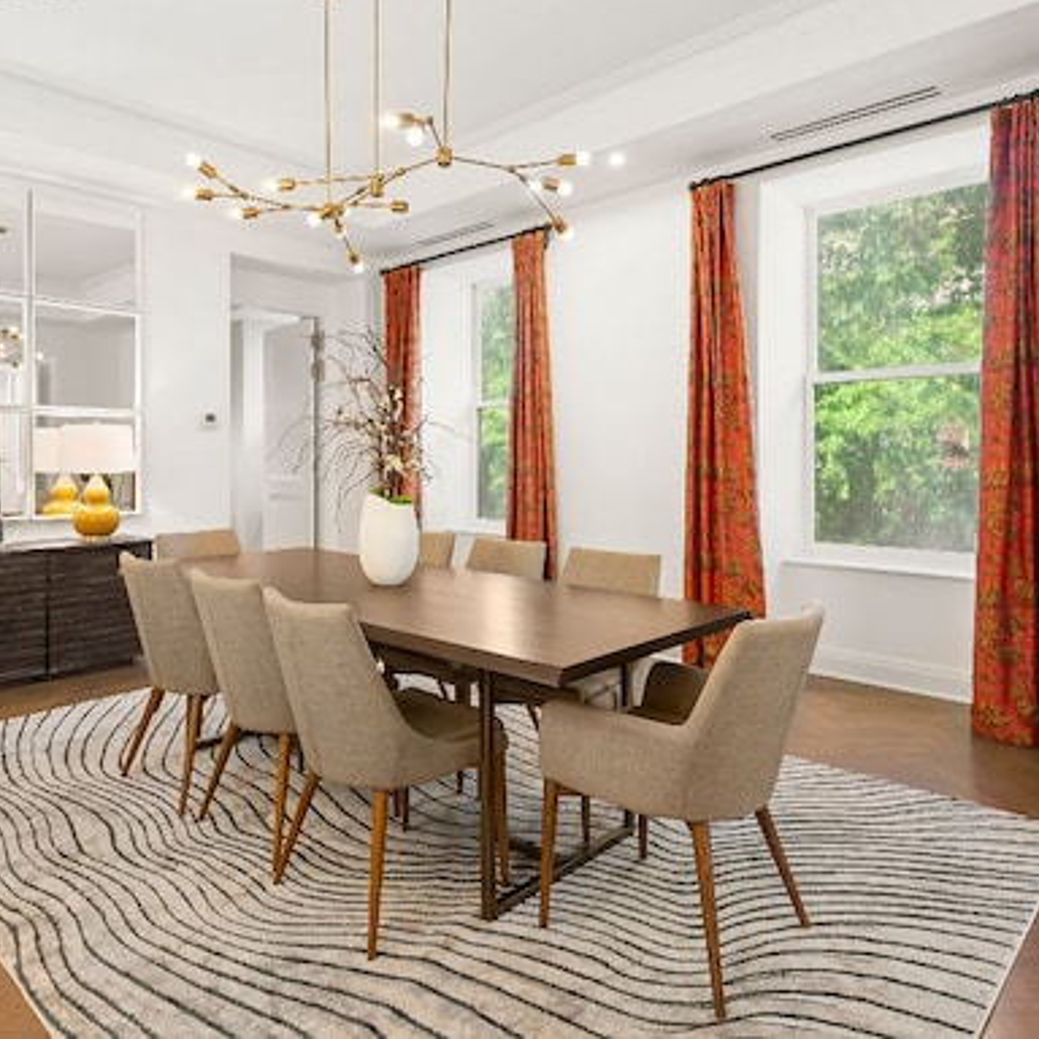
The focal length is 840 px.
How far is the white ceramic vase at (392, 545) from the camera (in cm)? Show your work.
Endpoints: (387, 497), (387, 586)
Actual span ≈ 32.4 cm
Apparent span = 586 - 497 = 89 px
Distance from the camera = focal length * actual span / apparent span = 840 * 32.4 / 89 = 305.8 cm
